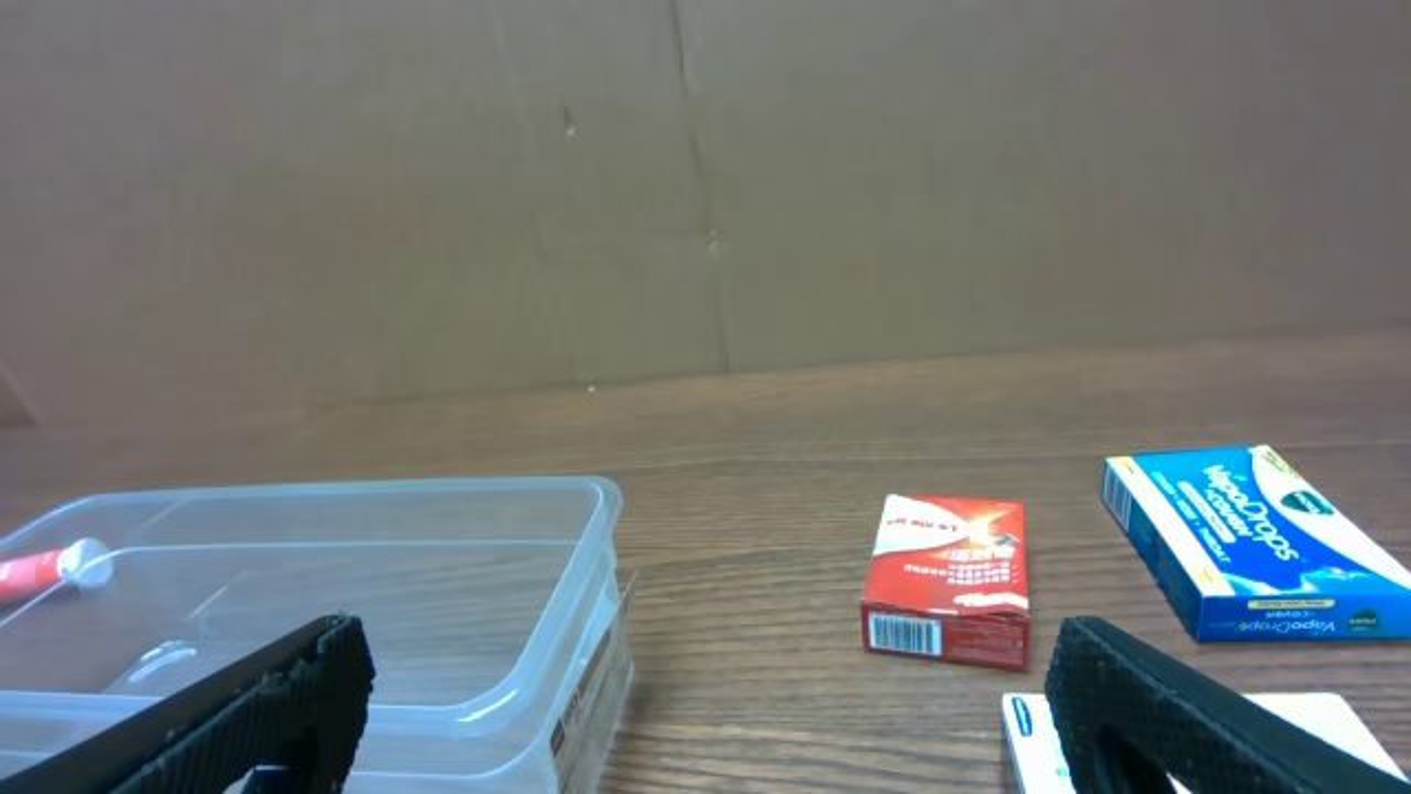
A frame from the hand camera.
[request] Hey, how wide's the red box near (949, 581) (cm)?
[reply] 6.7 cm
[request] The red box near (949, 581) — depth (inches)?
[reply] 12.7 in
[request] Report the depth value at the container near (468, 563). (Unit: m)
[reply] 0.357 m
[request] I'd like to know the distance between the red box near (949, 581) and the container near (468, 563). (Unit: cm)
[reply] 23.1 cm
